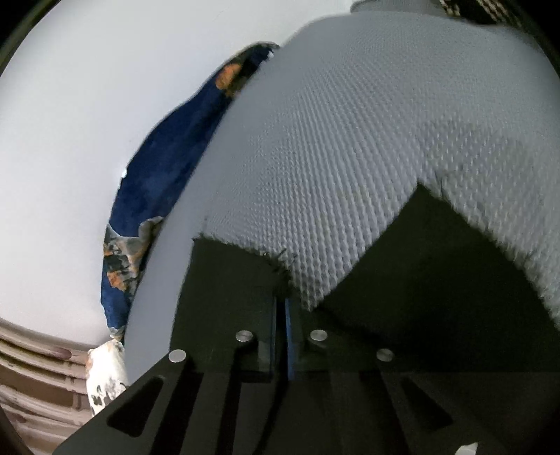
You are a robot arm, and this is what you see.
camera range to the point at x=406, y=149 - 101 mm.
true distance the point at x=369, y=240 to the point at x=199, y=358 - 98 mm.
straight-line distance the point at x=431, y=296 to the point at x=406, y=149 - 81 mm.
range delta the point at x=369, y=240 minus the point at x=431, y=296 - 31 mm.
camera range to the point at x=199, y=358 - 66 mm.
